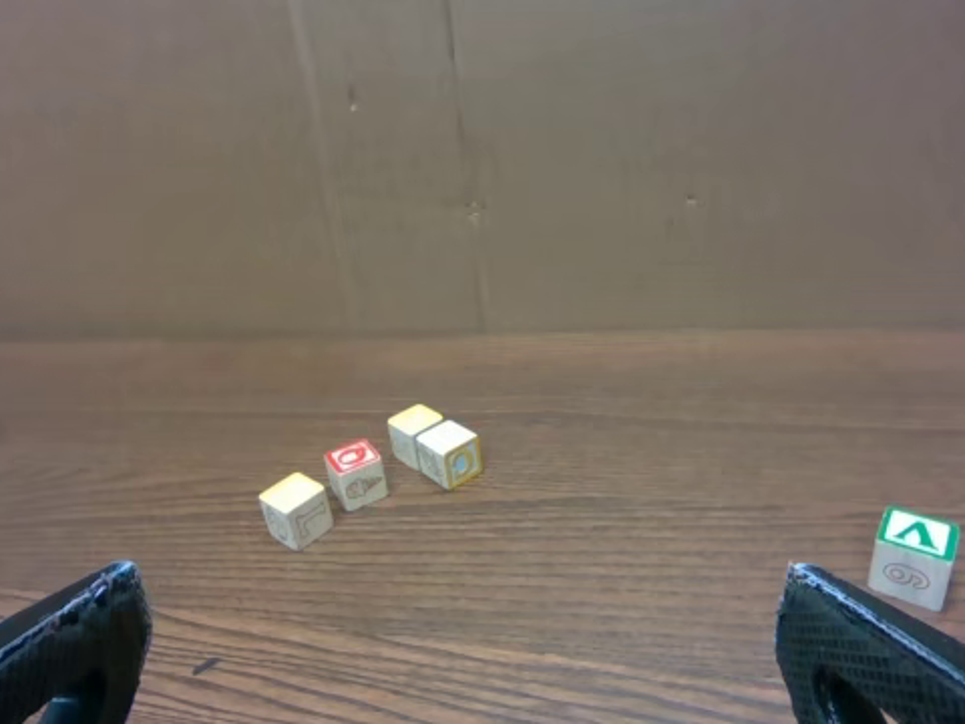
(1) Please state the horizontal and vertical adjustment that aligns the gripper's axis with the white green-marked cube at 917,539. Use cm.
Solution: right by 20.2 cm, down by 12.1 cm
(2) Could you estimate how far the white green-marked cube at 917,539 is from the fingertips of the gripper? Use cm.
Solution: 28.3 cm
